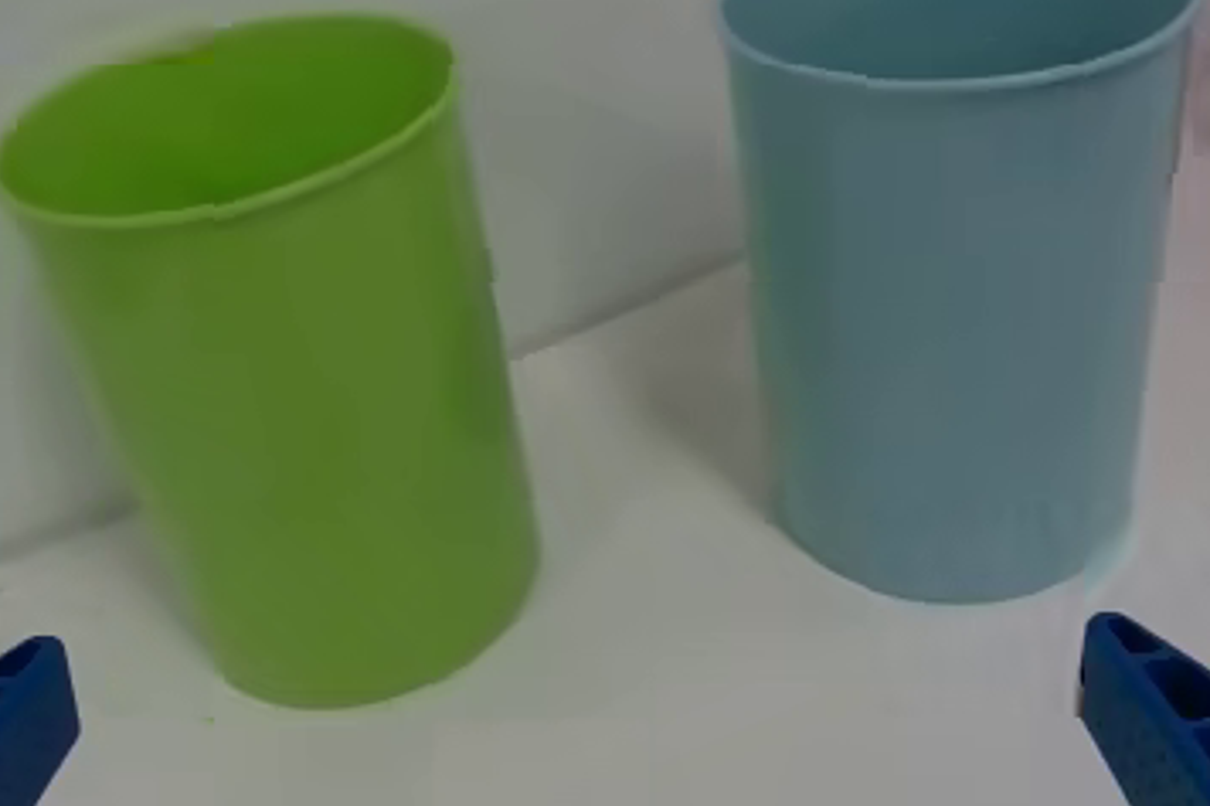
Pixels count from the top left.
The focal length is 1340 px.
Which side of the photo is the lime green bin seen at (290,368) on, right or left?
left
Could the gripper sweep through the whole left half of the photo and hit the light blue bin seen at (953,270)?
no
Would a person facing the camera need to reach to their left to get the light blue bin seen at (953,270)?
yes
